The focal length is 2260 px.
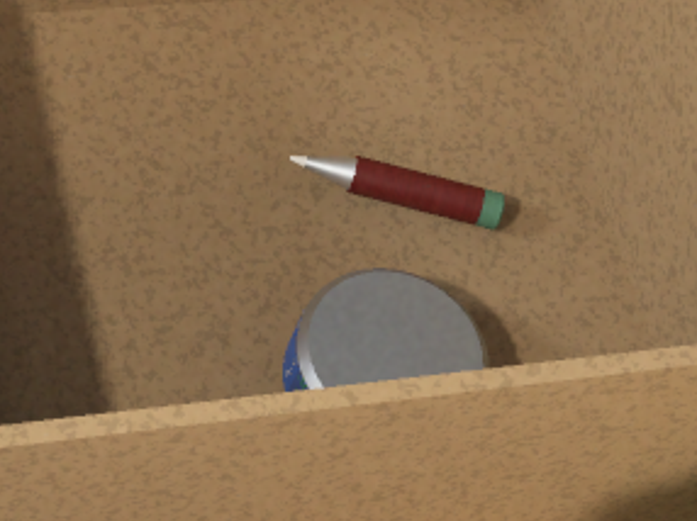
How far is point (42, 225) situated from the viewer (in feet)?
3.25

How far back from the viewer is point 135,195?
1.01m

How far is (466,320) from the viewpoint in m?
0.98

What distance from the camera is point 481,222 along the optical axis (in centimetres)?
103.9

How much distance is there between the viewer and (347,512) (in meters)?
0.88

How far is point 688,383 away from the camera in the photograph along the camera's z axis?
85.2 centimetres

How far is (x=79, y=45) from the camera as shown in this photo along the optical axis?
1.04 meters

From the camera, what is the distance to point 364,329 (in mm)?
965
